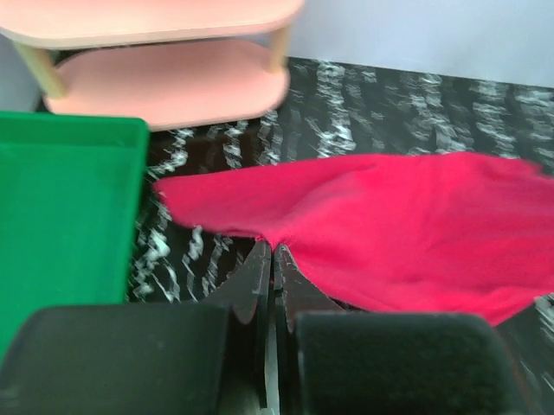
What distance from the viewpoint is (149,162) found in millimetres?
531

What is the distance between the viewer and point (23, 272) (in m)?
0.436

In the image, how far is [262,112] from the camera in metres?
0.581

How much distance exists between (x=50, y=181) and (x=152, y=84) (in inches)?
8.73

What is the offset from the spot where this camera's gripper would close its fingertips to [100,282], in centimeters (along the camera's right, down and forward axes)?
(-23.4, 7.6, 29.6)

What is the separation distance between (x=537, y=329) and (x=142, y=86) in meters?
0.727

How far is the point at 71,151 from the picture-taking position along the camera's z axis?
20.30 inches

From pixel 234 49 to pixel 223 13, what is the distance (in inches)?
8.30

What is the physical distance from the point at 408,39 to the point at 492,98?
234 millimetres

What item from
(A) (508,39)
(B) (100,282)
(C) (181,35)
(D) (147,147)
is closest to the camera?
(C) (181,35)

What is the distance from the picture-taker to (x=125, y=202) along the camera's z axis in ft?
1.623

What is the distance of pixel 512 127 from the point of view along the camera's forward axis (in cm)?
67.5

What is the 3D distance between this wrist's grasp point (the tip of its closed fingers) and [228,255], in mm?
346

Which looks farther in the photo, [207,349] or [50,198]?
[50,198]

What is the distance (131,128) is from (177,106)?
92 millimetres

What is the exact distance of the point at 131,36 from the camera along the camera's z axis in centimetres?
38.3

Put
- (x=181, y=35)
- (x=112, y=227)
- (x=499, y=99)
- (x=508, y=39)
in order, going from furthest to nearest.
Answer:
(x=499, y=99)
(x=508, y=39)
(x=112, y=227)
(x=181, y=35)

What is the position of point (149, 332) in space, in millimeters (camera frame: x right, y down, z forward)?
(-13, 12, 33)

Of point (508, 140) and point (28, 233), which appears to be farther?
point (508, 140)

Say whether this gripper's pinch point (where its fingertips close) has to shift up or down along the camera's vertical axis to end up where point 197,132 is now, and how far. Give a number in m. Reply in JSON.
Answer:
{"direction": "up", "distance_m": 0.151}

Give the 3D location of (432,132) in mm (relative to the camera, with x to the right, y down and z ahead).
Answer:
(294, -149, 639)

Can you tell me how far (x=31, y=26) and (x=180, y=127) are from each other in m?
0.227

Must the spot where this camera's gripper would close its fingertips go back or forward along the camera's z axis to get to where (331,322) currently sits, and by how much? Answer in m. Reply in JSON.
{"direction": "back", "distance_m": 0.116}

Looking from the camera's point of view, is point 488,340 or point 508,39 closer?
point 488,340

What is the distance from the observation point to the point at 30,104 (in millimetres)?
553

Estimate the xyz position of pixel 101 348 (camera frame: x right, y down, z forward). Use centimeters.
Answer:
(-1.7, 1.3, 3.2)

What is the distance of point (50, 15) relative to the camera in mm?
372
